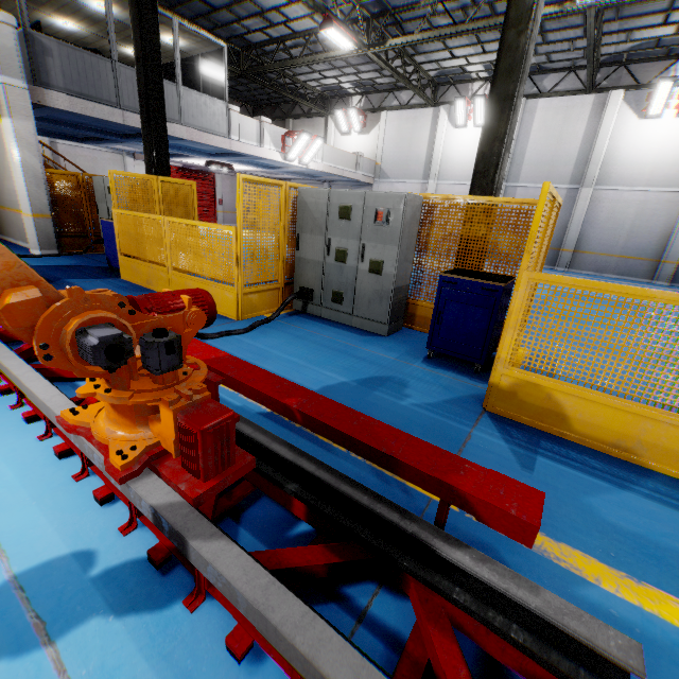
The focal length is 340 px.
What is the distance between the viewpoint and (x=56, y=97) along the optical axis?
9.12 metres

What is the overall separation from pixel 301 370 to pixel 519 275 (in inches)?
101

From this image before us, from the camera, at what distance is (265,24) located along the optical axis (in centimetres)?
1483

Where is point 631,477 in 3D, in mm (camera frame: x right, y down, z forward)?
(2438, 1155, 2832)

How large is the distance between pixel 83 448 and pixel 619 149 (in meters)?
22.0

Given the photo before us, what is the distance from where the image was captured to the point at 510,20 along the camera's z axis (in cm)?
497

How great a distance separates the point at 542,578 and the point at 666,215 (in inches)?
801

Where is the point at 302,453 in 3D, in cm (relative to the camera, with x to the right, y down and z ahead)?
(-24, 73, 218)

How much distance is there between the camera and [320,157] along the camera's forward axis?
18016mm

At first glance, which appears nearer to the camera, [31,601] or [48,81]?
[31,601]

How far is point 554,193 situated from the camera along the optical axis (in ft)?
11.0

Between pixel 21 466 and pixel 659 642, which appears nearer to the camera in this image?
pixel 659 642

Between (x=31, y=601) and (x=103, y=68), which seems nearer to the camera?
(x=31, y=601)

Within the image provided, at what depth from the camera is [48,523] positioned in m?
1.99

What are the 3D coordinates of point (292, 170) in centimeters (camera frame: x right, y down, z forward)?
(-265, -951, 1908)

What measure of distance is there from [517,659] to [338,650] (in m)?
0.83

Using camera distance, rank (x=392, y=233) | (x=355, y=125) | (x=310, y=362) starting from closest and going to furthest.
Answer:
(x=310, y=362)
(x=392, y=233)
(x=355, y=125)

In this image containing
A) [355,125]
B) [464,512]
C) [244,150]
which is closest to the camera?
[464,512]

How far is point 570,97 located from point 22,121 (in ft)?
70.1

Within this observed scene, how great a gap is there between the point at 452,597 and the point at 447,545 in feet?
0.67

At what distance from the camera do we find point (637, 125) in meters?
15.2

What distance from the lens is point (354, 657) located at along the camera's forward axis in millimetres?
1206

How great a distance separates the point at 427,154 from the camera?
20500 millimetres
